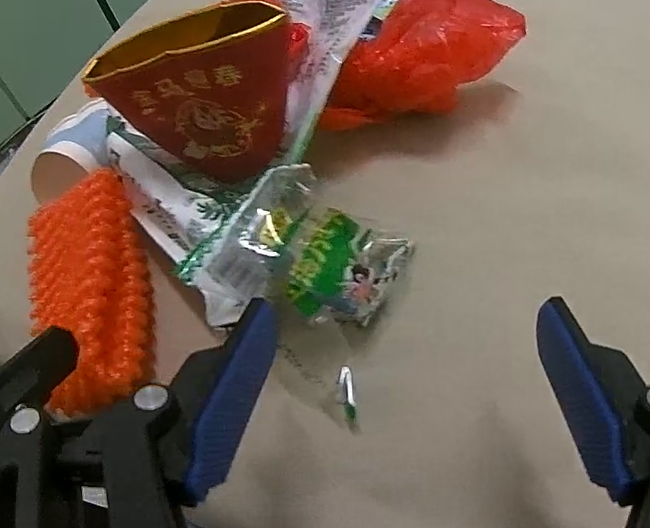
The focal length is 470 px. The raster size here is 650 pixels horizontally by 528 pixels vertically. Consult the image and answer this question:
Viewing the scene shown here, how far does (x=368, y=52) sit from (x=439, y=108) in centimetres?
4.5

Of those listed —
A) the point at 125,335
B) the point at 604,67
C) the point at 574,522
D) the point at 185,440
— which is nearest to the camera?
the point at 185,440

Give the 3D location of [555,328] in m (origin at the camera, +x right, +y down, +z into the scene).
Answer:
(0.052, 0.016, 0.097)

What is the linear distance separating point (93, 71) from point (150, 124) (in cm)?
3.7

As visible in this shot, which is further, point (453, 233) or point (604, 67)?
point (604, 67)

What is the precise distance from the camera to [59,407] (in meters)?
0.183

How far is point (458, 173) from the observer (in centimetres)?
21.1

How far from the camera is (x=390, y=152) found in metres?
0.228

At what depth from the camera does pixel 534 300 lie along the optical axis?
0.171m

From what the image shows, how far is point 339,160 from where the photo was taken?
234 millimetres

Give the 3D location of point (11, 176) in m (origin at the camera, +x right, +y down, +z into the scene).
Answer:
(-0.279, -0.060, 0.335)

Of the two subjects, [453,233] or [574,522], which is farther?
[453,233]

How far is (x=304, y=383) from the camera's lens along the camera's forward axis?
0.184m

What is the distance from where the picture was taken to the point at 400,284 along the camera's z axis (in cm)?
19.2

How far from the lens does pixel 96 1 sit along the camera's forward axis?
3.886 ft

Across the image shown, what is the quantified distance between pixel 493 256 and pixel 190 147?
0.468 ft

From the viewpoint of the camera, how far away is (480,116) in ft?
0.734

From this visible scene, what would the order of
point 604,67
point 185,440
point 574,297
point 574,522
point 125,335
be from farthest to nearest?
point 604,67 > point 125,335 > point 574,297 > point 574,522 > point 185,440

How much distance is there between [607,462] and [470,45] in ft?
0.603

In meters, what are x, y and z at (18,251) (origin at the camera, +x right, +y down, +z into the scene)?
(-0.220, 0.001, 0.281)

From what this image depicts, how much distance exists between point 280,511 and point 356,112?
180mm

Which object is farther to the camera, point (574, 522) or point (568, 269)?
point (568, 269)

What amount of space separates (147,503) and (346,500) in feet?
0.381
